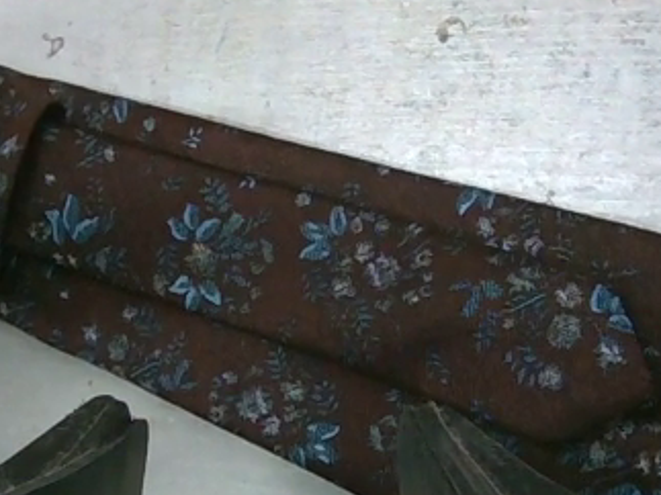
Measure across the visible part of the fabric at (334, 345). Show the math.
Actual size ~ 6.7 cm
Opposite edges: (304, 465), (380, 166)
Size in the image = sqrt((380 - 304)**2 + (465 - 166)**2) = 309 px
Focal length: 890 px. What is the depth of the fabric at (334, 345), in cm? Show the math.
Depth = focal length * actual size / size in the image = 890 * 6.7 / 309 = 19.3 cm
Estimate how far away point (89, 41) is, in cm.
23.7
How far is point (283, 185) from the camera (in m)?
0.20
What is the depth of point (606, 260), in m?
0.17
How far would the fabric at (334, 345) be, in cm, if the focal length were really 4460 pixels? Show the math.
Depth = focal length * actual size / size in the image = 4460 * 6.7 / 309 = 96.7 cm
